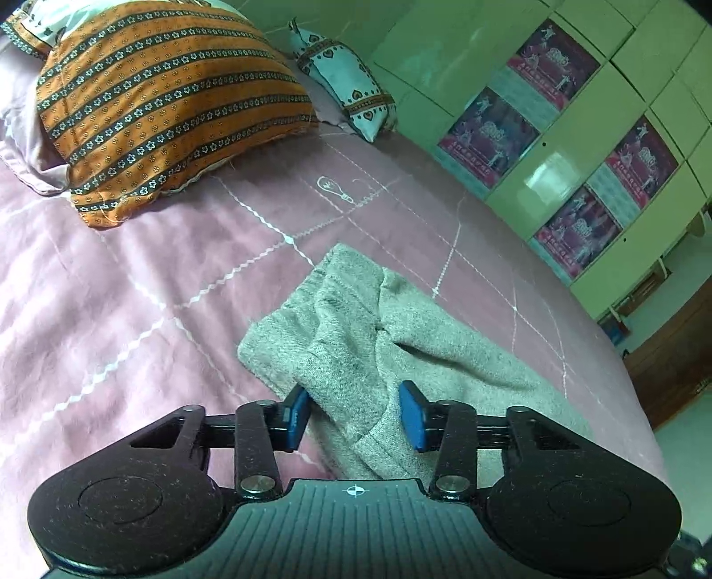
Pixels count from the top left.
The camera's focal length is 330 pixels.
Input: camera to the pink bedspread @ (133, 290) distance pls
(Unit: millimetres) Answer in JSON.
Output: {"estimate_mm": 158}
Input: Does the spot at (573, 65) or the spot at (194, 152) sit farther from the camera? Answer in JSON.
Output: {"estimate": "spot at (573, 65)"}
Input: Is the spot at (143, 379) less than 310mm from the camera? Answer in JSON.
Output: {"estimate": true}
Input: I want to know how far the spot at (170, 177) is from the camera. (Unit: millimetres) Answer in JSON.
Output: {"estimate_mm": 211}
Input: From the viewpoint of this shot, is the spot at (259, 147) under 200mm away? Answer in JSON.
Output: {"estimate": false}
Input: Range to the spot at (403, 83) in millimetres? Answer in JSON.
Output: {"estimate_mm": 1487}
